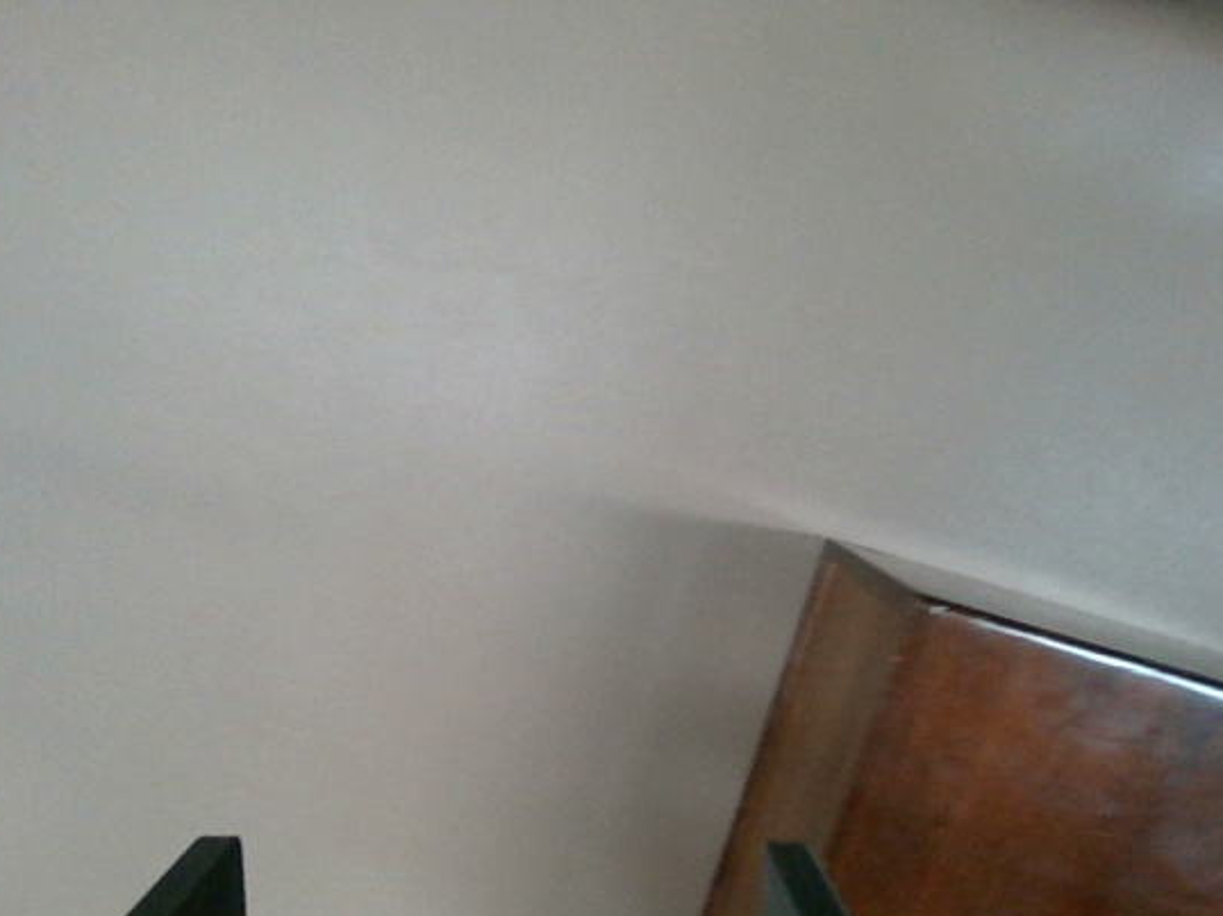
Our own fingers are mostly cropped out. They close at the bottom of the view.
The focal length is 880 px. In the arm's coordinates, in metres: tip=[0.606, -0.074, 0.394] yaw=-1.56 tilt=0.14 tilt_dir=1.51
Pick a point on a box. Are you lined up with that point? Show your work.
Box: pixel (1005, 844)
Where the gripper would land: (627, 602)
Error right in the picture ≈ 0.156 m
Error up in the picture ≈ -0.066 m
Picture right, in the arm's axes = (cos(yaw), sin(yaw)) = (cos(-1.56), sin(-1.56)) = (0.011, -1.000)
Picture up, in the arm's axes = (-sin(yaw), cos(yaw)) = (1.000, 0.011)
Move = error right × picture right + error up × picture up = 0.156 × (0.011, -1.000) + (-0.066) × (1.000, 0.011) = (-0.064, -0.157) m
Target = tip + move = (0.606, -0.074) + (-0.064, -0.157) = (0.542, -0.231) m
Length of the move = √((-0.064)² + (-0.157)²) = 0.170 m
Lined up (within 0.02 m)? 0.170 ≥ 0.02, so no
